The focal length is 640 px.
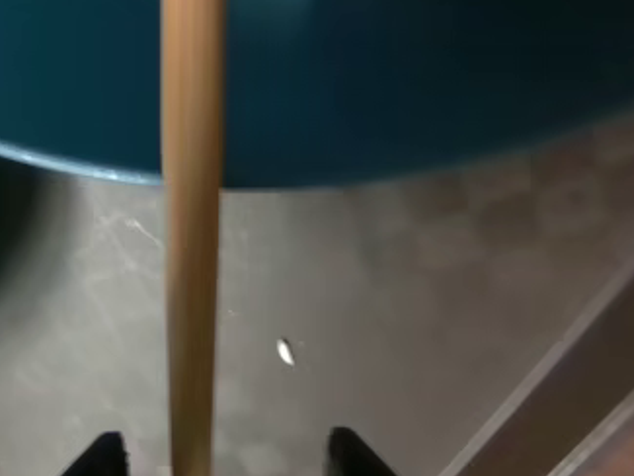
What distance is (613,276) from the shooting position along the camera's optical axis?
14.9 cm

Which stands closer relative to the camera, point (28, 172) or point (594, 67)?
point (594, 67)

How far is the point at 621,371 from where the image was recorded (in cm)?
16.1

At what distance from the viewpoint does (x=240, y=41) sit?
4.26 inches

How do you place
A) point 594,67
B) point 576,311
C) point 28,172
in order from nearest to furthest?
point 594,67
point 28,172
point 576,311

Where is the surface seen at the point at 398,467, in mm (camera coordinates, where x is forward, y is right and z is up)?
(176, 21, -62)

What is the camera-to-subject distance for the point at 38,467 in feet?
0.571

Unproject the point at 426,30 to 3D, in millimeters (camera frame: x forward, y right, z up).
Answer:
(105, 17, 33)

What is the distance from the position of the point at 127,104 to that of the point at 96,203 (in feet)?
0.155

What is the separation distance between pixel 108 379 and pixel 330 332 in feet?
0.195

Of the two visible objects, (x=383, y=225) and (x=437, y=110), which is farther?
(x=383, y=225)

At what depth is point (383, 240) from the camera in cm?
14.3

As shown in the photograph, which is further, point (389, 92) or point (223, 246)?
point (223, 246)

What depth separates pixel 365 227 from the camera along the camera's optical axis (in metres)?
0.141

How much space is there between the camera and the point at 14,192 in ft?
0.438

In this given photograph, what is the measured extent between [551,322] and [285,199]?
0.068 metres

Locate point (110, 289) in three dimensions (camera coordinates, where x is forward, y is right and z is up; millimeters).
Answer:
(146, -50, -12)

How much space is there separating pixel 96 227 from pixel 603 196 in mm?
108

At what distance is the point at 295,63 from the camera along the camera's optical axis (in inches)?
4.17

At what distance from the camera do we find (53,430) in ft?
0.549

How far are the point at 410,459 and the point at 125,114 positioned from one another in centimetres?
12.5

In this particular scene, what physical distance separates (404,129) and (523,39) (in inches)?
0.88

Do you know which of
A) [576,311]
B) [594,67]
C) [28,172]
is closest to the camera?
[594,67]
